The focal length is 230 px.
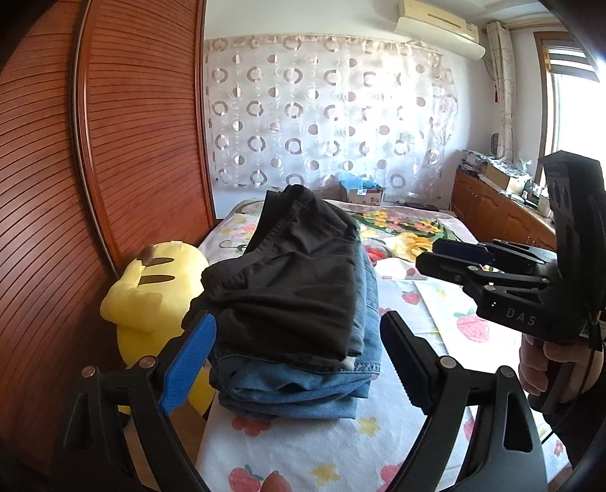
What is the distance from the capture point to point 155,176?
635 millimetres

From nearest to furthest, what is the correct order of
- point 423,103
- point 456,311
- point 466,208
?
1. point 456,311
2. point 423,103
3. point 466,208

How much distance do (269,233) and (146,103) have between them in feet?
2.195

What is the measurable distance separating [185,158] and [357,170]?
1444mm

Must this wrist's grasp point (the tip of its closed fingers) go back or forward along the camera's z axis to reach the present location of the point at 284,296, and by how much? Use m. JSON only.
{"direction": "forward", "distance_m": 0.044}

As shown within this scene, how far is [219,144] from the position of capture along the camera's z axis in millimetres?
1747

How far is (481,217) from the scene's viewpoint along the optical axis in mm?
1454

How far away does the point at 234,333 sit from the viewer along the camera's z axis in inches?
6.63

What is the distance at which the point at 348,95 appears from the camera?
1.497 m

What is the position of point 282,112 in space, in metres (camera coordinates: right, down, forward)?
(-0.117, -1.122, 1.600)

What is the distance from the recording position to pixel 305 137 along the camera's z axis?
1.706 metres

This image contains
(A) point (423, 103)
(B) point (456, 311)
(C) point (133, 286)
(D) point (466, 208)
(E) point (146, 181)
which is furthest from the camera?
(D) point (466, 208)

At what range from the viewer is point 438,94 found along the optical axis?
1.358 meters

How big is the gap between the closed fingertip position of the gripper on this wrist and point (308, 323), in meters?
0.037

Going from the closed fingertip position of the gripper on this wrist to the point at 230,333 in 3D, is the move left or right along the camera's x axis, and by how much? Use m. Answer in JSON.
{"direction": "left", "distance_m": 0.051}

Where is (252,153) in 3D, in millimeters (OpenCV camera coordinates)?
(-372, -846, 1792)

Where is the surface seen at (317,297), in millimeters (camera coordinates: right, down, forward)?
(16, 33, 183)

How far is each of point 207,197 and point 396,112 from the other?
1.597 metres

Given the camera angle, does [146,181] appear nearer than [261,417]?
No

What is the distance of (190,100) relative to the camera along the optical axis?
0.745 m

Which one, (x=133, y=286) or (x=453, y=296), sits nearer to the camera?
(x=453, y=296)

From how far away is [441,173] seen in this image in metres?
1.735

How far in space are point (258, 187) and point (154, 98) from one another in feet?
4.696

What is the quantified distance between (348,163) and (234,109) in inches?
41.20

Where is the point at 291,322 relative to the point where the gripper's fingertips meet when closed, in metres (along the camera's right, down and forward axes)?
(-0.004, 0.014, 0.035)

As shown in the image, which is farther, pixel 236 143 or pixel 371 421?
pixel 236 143

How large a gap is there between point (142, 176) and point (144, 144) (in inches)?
3.98
